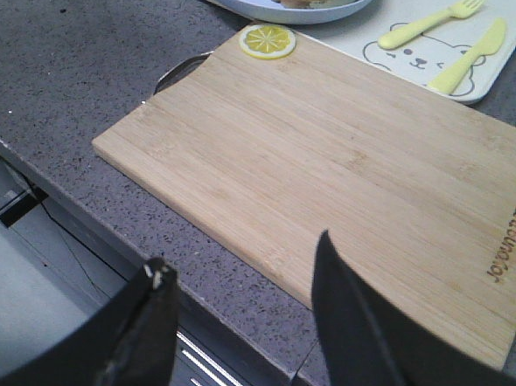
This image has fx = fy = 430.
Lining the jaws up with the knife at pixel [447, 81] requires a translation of 20.2cm right and 0.2cm up.
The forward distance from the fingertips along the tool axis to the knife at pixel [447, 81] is 32.7cm.
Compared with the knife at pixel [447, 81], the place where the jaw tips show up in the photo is lower.
